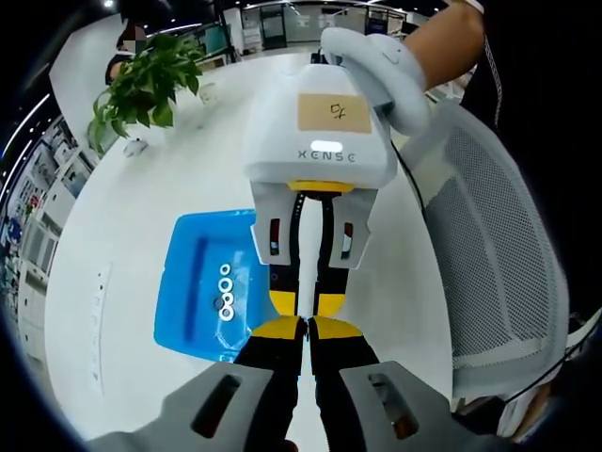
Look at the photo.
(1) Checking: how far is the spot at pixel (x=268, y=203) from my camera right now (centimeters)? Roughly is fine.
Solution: about 13 centimeters
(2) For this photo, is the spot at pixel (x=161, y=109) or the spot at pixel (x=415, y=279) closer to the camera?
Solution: the spot at pixel (x=415, y=279)
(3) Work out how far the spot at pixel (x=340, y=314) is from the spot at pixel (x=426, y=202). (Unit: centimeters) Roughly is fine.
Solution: about 28 centimeters
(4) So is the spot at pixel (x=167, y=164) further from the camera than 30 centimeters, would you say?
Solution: yes
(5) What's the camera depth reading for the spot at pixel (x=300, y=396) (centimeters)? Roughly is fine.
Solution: about 16 centimeters
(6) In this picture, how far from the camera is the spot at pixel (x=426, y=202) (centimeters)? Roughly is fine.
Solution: about 34 centimeters
